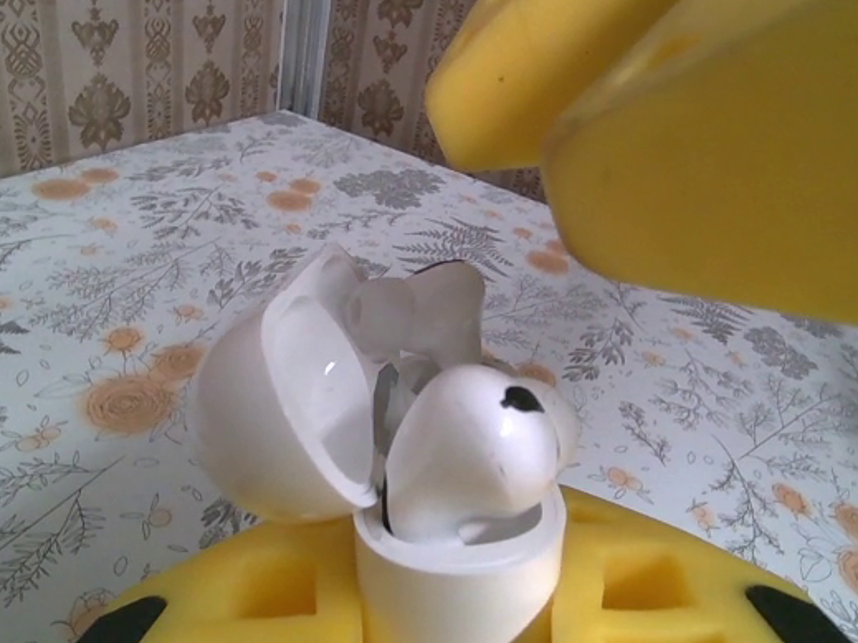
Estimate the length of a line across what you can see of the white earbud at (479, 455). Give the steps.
Physical size ≈ 1.6 cm
Edge pixels: (479, 366), (479, 521)
Apparent size = 521 - 366 = 155 px
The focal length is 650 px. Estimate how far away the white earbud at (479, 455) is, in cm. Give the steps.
Depth = focal length × physical size / apparent size = 650 × 1.6 / 155 = 6.7 cm
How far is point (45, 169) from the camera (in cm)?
53.8
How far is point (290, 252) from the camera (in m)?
0.504
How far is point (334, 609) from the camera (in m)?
0.069
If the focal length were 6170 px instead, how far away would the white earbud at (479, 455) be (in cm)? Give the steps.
Depth = focal length × physical size / apparent size = 6170 × 1.6 / 155 = 63.7 cm
